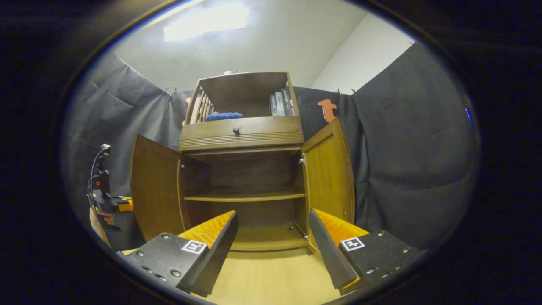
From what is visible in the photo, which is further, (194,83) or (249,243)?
(194,83)

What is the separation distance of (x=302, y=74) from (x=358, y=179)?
231.8 cm

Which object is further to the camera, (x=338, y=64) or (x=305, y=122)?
(x=338, y=64)

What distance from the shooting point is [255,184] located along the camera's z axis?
32.26 inches

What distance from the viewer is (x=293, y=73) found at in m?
2.105

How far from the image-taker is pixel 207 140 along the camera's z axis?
521 millimetres

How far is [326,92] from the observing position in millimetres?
1159

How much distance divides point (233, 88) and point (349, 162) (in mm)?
901

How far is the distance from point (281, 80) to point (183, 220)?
103.2 centimetres

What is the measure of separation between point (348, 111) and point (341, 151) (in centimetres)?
110.8

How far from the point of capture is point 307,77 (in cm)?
219.9

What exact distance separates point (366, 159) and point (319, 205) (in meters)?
0.850

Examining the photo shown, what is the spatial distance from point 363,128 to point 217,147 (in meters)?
1.207

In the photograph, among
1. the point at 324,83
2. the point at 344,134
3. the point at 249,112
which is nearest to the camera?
the point at 344,134

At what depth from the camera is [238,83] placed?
777 millimetres

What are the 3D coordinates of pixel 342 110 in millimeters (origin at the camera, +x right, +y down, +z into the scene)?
(671, -484, 1100)

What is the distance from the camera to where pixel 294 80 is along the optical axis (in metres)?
2.301

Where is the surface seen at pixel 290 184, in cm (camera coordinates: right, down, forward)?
(12.2, 20.4, 84.3)

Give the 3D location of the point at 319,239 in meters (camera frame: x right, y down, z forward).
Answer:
(0.046, 0.092, 0.102)

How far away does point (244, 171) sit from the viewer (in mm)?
826

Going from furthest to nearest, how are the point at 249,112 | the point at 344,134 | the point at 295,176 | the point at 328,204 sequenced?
the point at 249,112
the point at 295,176
the point at 328,204
the point at 344,134

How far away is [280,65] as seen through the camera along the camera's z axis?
1867mm

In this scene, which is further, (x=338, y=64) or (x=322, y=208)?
(x=338, y=64)
